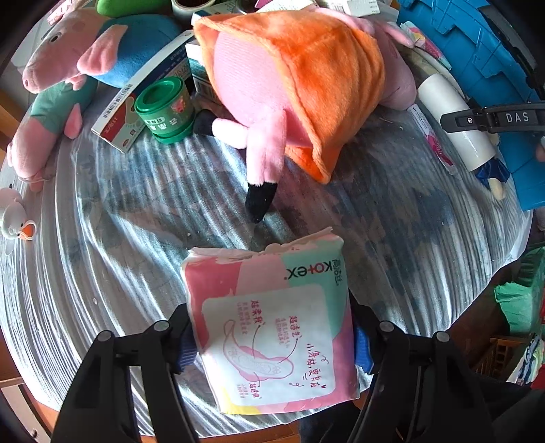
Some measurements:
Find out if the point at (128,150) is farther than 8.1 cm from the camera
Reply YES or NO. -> YES
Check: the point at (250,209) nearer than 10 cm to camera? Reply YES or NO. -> NO
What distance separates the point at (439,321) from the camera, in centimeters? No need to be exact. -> The point at (439,321) is at a depth of 16 cm.
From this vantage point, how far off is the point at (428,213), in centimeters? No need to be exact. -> The point at (428,213) lies at roughly 19 cm from the camera.
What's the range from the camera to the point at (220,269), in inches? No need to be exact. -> The point at (220,269) appears at a camera distance of 3 in.
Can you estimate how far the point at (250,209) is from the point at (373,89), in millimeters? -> Going straight from the point at (373,89) to the point at (250,209) covers 148 mm.
